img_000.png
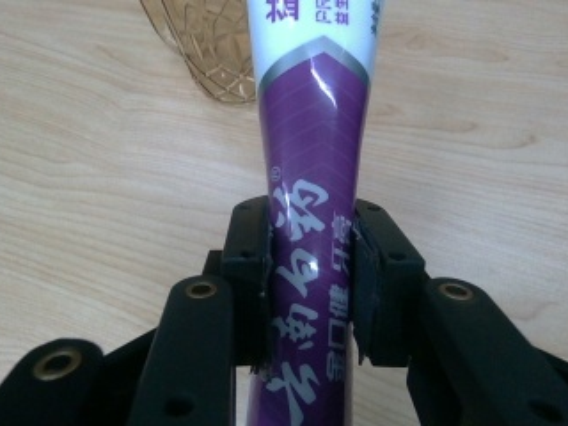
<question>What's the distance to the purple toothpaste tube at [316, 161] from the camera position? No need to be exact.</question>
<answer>Around 78 millimeters</answer>
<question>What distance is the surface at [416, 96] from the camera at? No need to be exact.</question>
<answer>Around 252 millimeters</answer>
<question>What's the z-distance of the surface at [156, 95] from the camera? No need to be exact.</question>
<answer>Around 267 millimeters</answer>
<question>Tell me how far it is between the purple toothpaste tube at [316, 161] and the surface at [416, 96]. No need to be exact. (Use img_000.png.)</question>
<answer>Around 201 millimeters</answer>
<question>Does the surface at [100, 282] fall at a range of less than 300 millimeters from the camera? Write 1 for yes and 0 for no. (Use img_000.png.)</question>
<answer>1</answer>
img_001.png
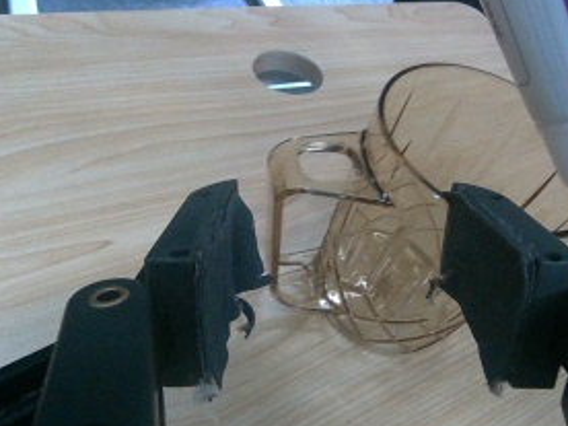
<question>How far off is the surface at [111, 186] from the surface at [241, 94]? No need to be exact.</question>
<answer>Around 107 millimeters</answer>
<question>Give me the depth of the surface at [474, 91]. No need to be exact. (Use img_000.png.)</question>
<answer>Around 251 millimeters</answer>
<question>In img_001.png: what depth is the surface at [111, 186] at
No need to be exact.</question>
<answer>Around 225 millimeters</answer>
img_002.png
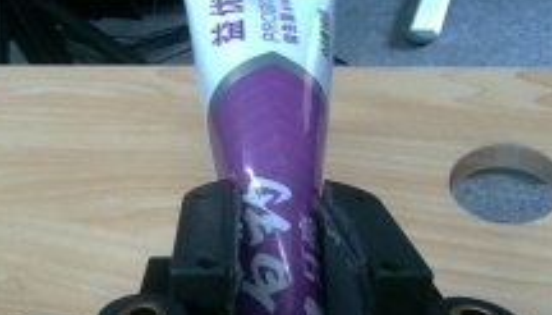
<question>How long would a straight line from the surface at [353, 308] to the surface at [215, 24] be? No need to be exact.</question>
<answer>Around 81 millimeters</answer>
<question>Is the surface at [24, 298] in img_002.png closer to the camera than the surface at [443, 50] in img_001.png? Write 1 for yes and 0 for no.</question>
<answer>1</answer>
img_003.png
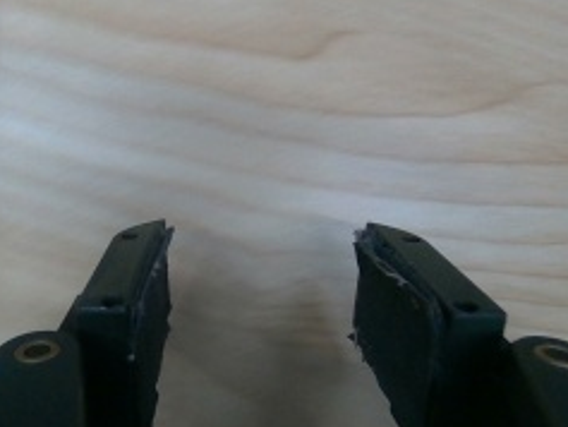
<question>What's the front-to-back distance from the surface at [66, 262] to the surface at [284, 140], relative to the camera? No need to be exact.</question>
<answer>Around 21 millimeters</answer>
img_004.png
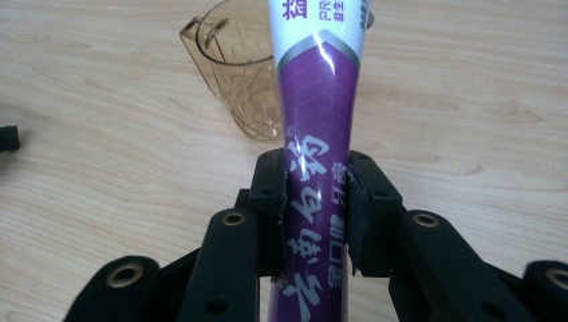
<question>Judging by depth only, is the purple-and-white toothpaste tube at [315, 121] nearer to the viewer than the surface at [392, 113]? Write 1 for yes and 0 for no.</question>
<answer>1</answer>
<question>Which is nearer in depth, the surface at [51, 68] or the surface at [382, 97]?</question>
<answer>The surface at [382, 97]</answer>
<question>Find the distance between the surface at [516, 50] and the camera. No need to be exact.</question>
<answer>Around 295 millimeters</answer>
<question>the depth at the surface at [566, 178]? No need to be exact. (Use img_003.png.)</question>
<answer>Around 145 millimeters</answer>
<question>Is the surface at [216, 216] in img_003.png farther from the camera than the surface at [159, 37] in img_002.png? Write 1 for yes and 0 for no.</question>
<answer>0</answer>
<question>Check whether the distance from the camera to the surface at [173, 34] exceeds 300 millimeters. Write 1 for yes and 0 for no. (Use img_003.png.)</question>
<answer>0</answer>
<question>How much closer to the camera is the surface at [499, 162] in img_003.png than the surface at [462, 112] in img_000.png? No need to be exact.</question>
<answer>103 millimeters</answer>
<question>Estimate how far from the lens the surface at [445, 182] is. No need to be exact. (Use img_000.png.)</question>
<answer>Around 229 millimeters</answer>
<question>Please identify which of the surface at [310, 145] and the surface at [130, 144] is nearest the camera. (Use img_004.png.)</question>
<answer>The surface at [310, 145]</answer>
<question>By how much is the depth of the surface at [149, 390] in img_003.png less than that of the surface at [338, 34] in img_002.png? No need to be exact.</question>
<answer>1370 millimeters</answer>
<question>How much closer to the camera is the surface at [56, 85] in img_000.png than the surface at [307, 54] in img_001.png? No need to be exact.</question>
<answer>54 millimeters</answer>
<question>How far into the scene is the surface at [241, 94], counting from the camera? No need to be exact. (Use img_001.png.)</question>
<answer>Around 288 millimeters</answer>
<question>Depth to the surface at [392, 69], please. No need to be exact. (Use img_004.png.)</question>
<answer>Around 302 millimeters</answer>
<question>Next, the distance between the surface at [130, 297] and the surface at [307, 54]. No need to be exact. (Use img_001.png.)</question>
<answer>Around 296 millimeters</answer>
